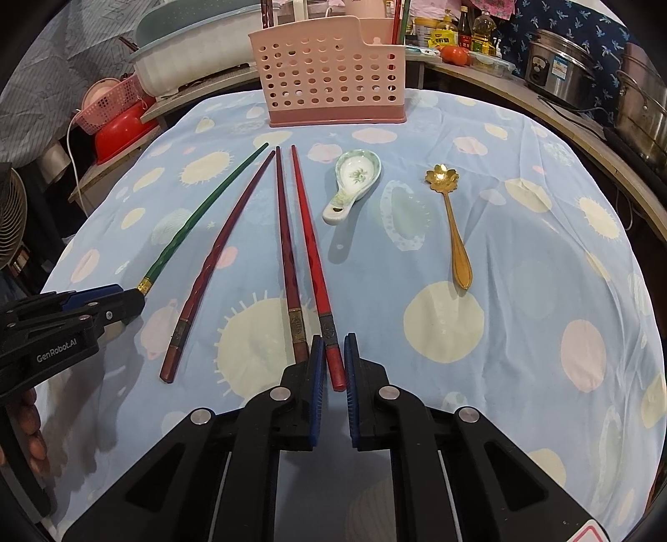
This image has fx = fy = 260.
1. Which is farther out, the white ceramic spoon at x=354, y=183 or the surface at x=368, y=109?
The surface at x=368, y=109.
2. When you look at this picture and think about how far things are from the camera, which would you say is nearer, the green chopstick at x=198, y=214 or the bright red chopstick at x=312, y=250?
The bright red chopstick.
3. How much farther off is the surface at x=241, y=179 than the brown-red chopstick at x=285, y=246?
0.059 m.
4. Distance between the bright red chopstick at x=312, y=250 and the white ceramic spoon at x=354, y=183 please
0.070 m.
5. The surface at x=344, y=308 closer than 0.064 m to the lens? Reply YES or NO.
NO.
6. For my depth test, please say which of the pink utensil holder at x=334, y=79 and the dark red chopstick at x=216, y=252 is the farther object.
The pink utensil holder.
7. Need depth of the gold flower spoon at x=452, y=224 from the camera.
0.166 m.
